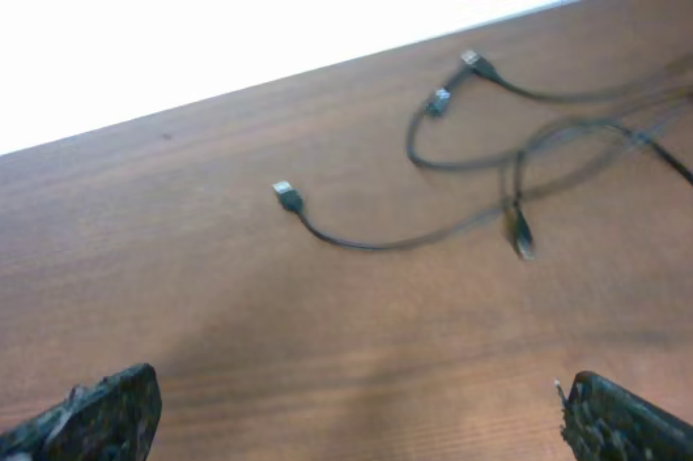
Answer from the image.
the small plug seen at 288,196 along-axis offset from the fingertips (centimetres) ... 25
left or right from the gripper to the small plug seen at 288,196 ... left
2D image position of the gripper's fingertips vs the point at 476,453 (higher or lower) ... higher
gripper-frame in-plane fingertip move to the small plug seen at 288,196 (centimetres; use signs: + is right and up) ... -6, -4
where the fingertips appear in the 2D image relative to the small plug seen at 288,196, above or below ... below
